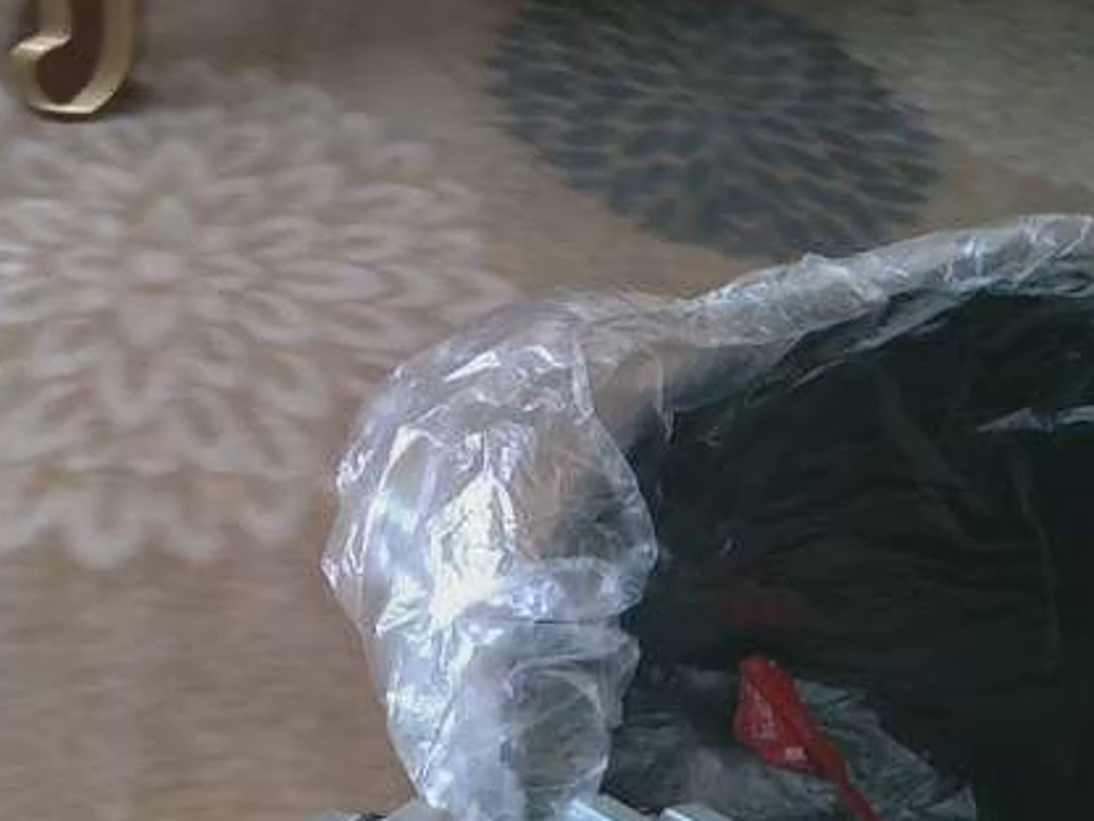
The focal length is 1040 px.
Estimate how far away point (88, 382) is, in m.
0.58
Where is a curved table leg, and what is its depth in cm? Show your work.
Location: (74, 53)
Endpoints: (35, 9), (135, 9)
Apparent span = 135 − 35 = 100 px
Actual span ≈ 6.2 cm
Depth = focal length × actual span / apparent span = 1040 × 6.2 / 100 = 64.5 cm
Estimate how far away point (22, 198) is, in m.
0.66
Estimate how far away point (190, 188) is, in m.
0.68
